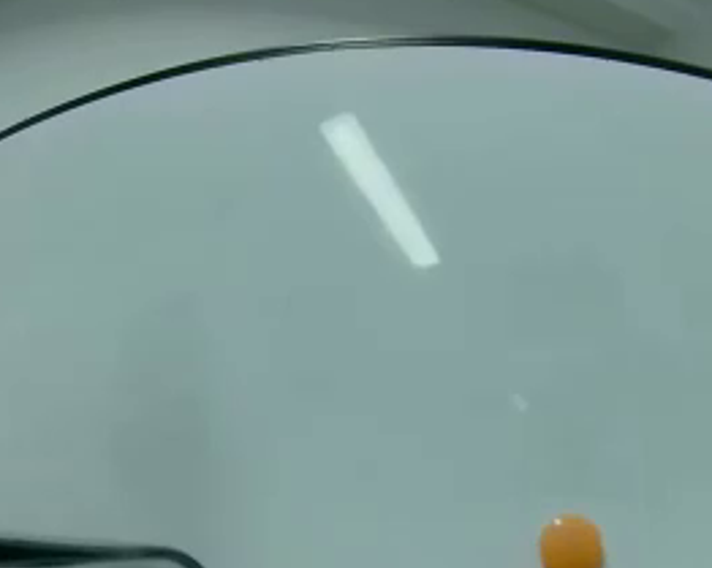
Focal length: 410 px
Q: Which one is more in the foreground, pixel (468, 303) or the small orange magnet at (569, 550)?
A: The small orange magnet at (569, 550) is closer.
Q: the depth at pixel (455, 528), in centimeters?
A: 16.4 centimeters from the camera.
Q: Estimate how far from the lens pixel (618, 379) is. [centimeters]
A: The depth is 17.9 centimeters.
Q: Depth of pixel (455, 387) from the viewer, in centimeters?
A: Estimated at 20.1 centimeters.
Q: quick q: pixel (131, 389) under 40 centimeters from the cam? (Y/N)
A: Y
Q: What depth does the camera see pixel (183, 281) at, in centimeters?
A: It's about 28.3 centimeters away.
